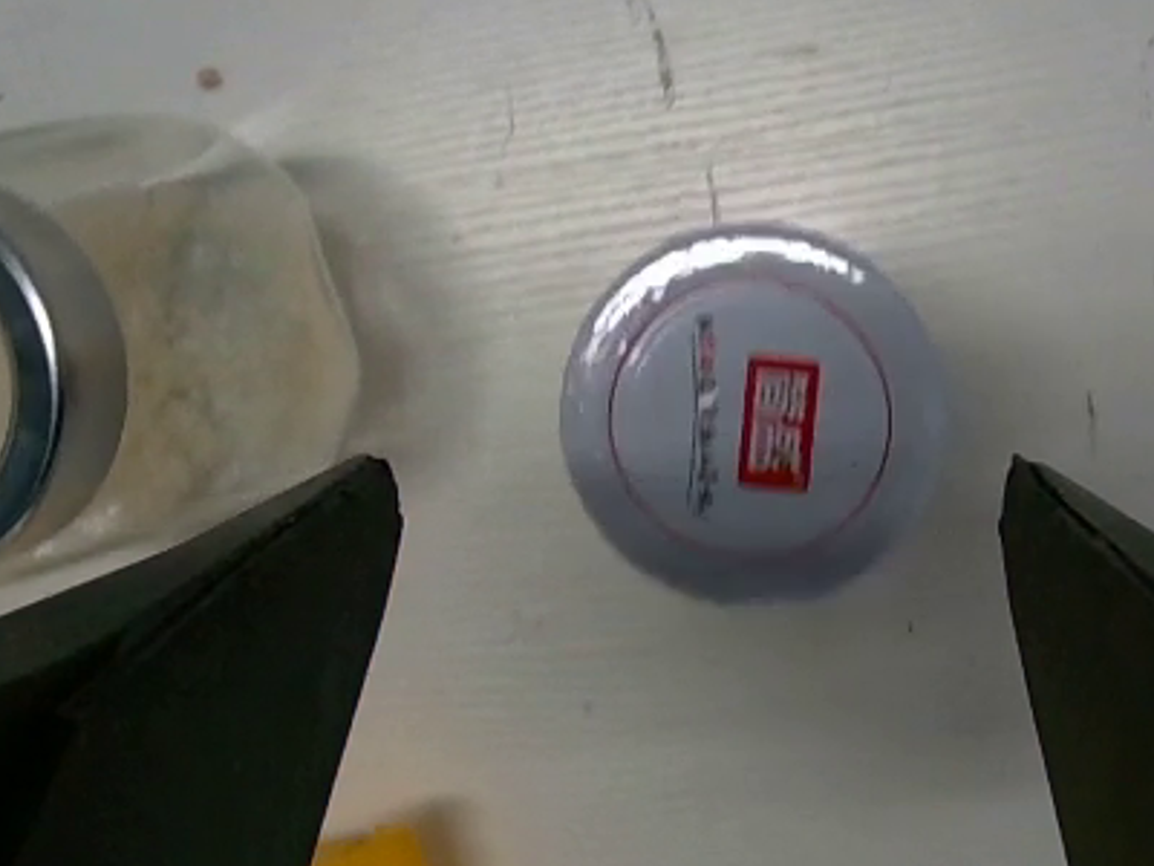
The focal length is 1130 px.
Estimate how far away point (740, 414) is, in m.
0.177
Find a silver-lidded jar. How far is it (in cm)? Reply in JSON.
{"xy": [214, 336], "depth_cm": 27.2}
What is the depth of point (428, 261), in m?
0.275
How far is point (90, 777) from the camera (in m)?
0.080
